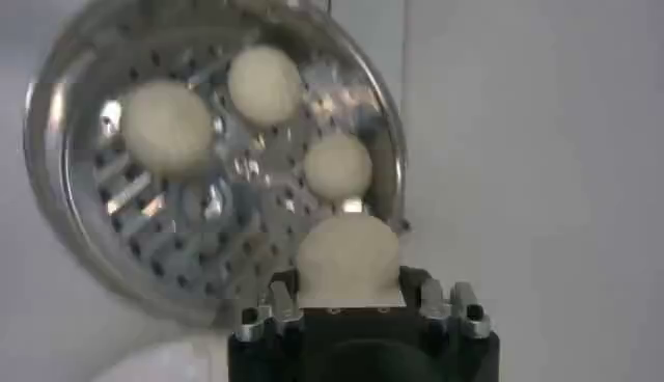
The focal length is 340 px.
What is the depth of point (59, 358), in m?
0.354
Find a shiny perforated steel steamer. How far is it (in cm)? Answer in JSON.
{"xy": [185, 243], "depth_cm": 29.6}
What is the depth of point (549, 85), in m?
0.675
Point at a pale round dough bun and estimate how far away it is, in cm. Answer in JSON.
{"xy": [264, 76], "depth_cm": 30.8}
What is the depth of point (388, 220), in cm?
31.3
